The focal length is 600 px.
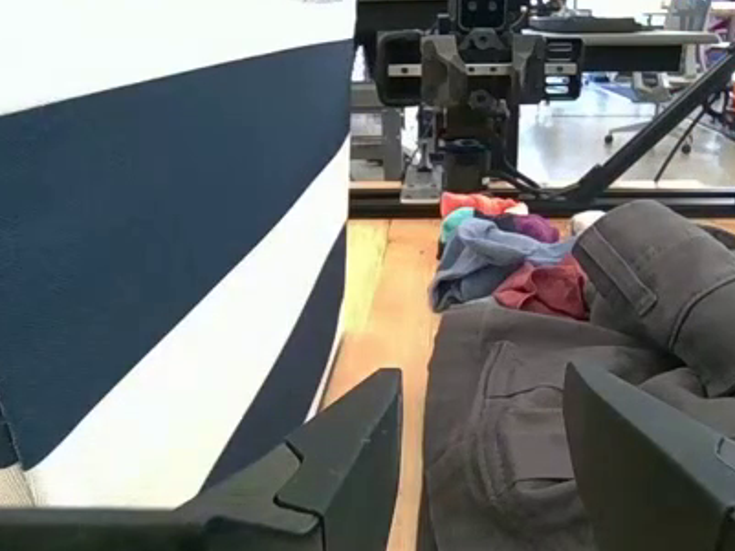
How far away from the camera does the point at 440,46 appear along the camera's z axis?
526mm

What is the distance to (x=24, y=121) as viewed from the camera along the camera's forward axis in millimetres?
110

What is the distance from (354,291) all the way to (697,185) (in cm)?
50.9

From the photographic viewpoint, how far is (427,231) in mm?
642

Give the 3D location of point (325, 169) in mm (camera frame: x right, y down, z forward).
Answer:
(-22, -57, 325)

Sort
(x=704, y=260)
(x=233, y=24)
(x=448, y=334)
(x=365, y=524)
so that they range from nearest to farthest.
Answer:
(x=365, y=524) < (x=233, y=24) < (x=704, y=260) < (x=448, y=334)

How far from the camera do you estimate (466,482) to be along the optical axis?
0.782ft

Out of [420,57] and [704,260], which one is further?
[420,57]

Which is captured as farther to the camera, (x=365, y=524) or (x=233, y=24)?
(x=233, y=24)

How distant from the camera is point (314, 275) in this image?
12.73 inches

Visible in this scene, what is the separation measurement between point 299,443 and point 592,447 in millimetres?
45

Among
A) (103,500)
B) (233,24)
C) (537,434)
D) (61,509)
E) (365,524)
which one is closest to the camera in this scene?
(61,509)

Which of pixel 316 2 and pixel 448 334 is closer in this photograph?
pixel 316 2

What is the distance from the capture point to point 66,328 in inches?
4.95

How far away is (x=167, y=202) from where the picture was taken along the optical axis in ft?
0.519

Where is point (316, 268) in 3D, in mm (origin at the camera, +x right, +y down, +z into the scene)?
(-27, -4, 327)

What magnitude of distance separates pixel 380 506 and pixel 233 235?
141mm

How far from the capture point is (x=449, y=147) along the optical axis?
0.693 metres

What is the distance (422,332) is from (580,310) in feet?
0.430

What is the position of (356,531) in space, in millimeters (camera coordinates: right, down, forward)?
(-1, 28, 66)

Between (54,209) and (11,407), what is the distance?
37mm

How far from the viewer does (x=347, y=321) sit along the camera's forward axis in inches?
18.86

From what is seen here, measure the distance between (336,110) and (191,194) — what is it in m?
0.186
